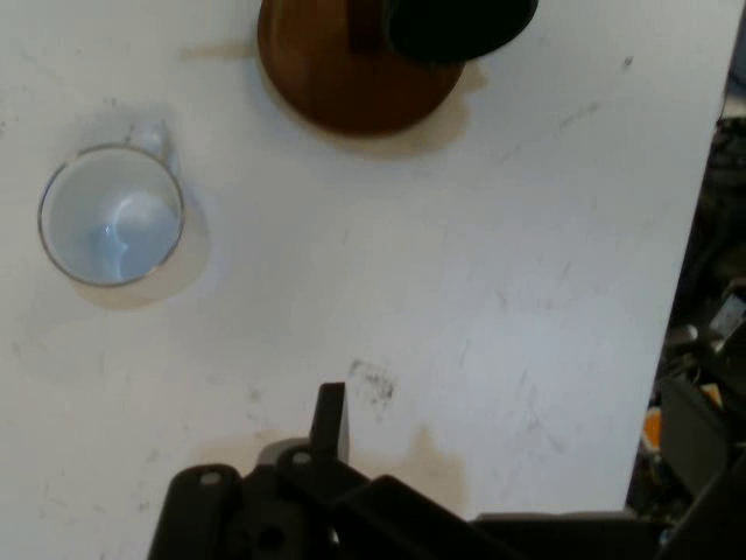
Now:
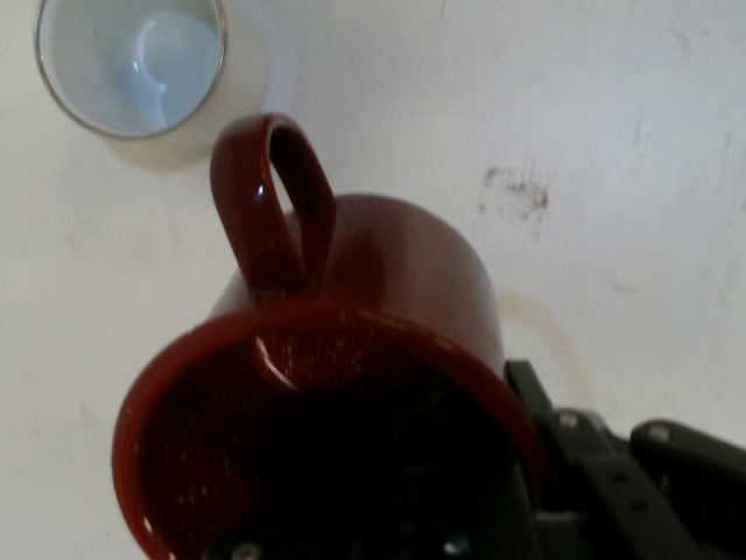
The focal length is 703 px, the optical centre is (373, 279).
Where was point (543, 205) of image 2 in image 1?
[389, 396]
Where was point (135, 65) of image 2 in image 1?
[107, 229]
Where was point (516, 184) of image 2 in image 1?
[372, 376]
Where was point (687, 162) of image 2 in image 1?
[493, 386]
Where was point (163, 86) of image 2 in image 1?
[126, 246]
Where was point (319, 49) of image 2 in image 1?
[251, 248]
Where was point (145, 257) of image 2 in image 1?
[71, 373]
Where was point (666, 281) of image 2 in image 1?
[467, 472]
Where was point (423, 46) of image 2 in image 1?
[325, 262]
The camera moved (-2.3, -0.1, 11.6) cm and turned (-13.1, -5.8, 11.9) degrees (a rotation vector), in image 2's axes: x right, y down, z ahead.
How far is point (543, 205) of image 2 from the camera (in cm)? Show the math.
Same point in image 1: (389, 396)
Lens distortion: small
Without the rotation = (389, 396) rotated by (13.1, 5.8, -11.9) degrees = (467, 222)
Shift in x = 467 − 543 = -76 px
Pixels from centre = 467 − 373 = 94 px
Depth = (focal length × move right − pixels from centre × move ahead) ÷ shift = (703 × (-2.3) − 94 × 11.6) ÷ (-76) = (-1616.9 − 1090.4) ÷ (-76) = -2707.3 ÷ (-76) = 35.6 cm
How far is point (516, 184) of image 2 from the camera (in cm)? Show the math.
Same point in image 1: (372, 376)
Lens distortion: small
Without the rotation = (372, 376) rotated by (13.1, 5.8, -11.9) degrees = (446, 206)
Shift in x = 446 − 516 = -70 px
Pixels from centre = 446 − 373 = 73 px
Depth = (focal length × move right − pixels from centre × move ahead) ÷ shift = (703 × (-2.3) − 73 × 11.6) ÷ (-70) = (-1616.9 − 846.8) ÷ (-70) = -2463.7 ÷ (-70) = 35.2 cm
